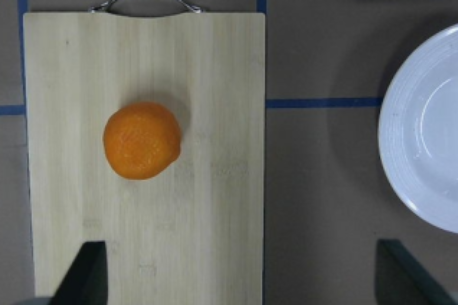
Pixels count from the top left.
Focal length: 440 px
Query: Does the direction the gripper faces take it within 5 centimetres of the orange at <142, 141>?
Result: no
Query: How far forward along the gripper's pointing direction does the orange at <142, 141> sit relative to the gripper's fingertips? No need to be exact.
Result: approx. 23 centimetres
